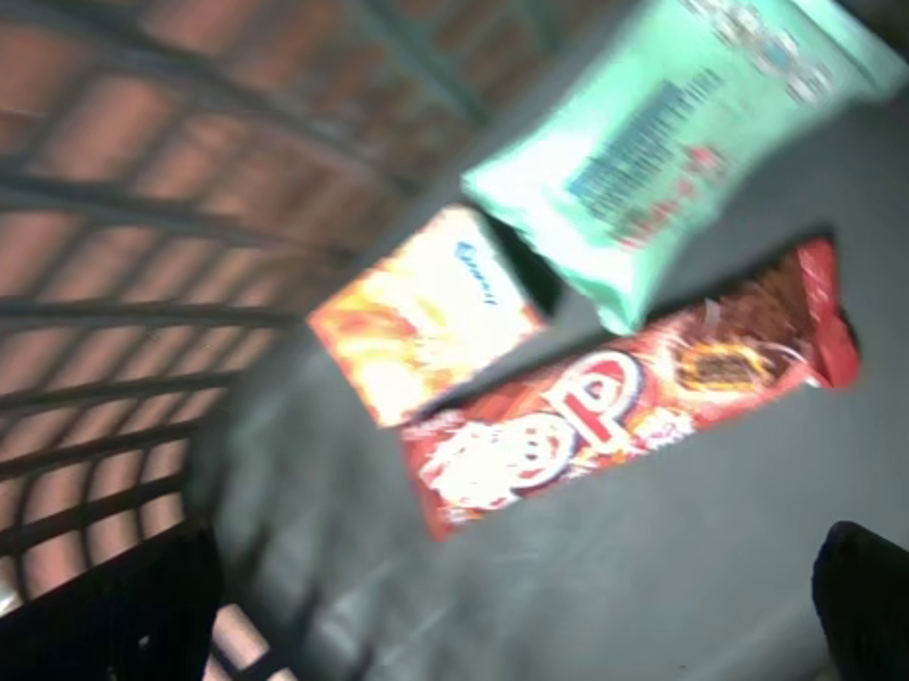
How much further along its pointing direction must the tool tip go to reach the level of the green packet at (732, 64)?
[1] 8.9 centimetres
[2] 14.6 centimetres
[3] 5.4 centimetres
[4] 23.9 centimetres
2

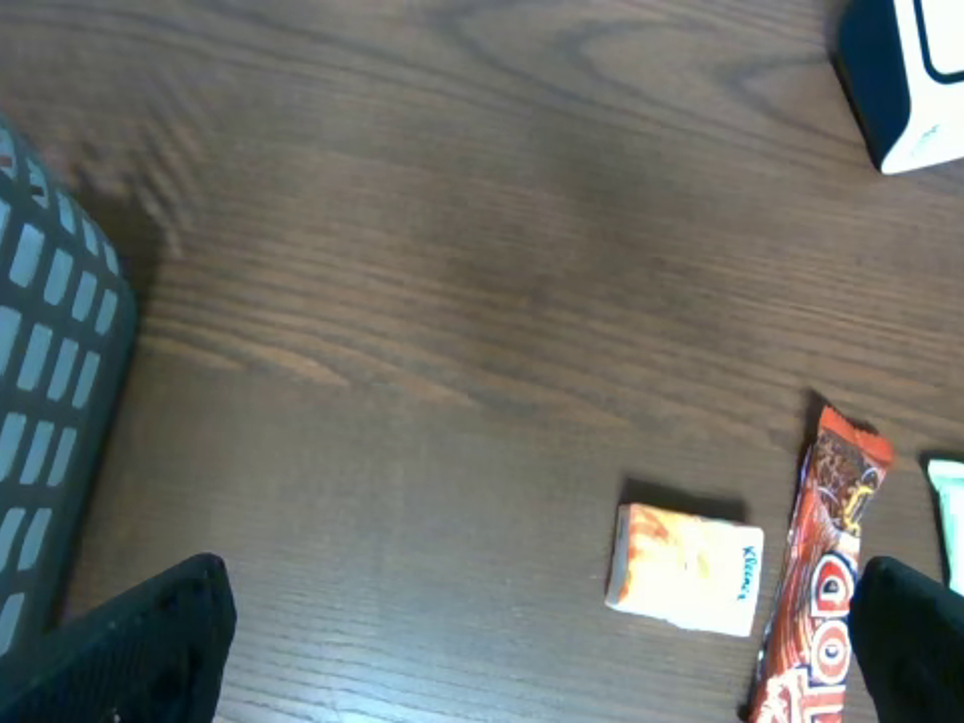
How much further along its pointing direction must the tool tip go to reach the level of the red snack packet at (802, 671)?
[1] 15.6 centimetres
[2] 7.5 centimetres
1

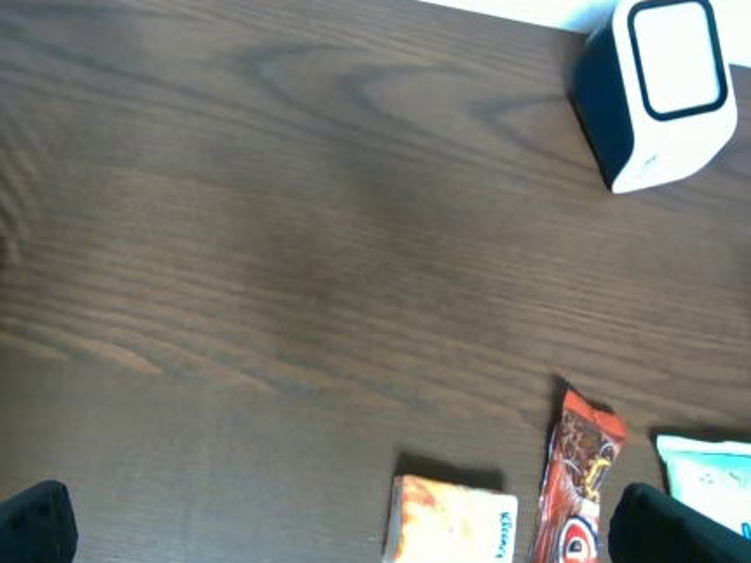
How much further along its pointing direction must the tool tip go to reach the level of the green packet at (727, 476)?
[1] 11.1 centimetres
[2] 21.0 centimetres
2

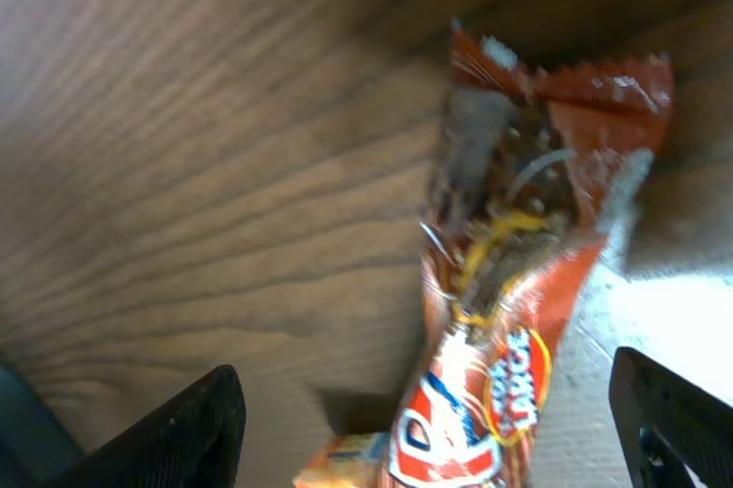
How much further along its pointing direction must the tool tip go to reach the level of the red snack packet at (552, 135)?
1.4 centimetres

